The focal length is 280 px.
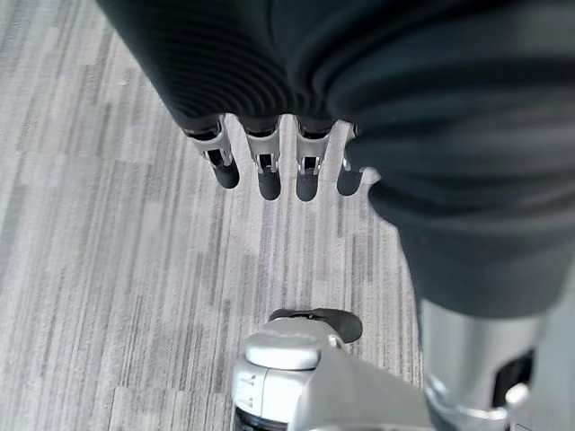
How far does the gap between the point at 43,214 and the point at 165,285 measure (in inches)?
10.85

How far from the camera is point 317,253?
0.56 metres

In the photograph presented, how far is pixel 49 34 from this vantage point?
0.61m

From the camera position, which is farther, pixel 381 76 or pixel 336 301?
pixel 336 301

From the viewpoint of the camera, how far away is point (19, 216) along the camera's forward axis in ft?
1.77

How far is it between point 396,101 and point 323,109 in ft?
0.11

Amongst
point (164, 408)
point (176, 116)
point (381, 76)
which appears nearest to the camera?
point (381, 76)

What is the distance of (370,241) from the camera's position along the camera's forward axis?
22.37 inches

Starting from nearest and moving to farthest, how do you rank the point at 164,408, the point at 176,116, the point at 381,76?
1. the point at 381,76
2. the point at 176,116
3. the point at 164,408

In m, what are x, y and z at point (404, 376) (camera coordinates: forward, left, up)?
(0.528, -0.208, -0.272)

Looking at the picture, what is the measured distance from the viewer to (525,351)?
2.45 inches

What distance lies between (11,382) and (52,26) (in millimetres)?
737

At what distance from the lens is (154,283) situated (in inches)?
21.09

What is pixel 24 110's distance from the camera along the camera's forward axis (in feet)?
1.90

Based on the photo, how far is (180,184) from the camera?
0.57 m

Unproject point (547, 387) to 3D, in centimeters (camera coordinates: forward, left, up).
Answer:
(42.7, -39.0, -23.9)

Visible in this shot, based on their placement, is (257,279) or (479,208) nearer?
(479,208)

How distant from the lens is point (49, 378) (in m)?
0.50

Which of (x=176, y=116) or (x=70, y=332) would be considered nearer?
(x=176, y=116)

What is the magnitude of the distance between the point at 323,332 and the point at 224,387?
366mm

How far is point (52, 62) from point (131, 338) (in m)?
0.61

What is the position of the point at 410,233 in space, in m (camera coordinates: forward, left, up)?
(0.065, -0.027, -0.001)

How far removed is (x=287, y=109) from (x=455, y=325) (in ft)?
0.25
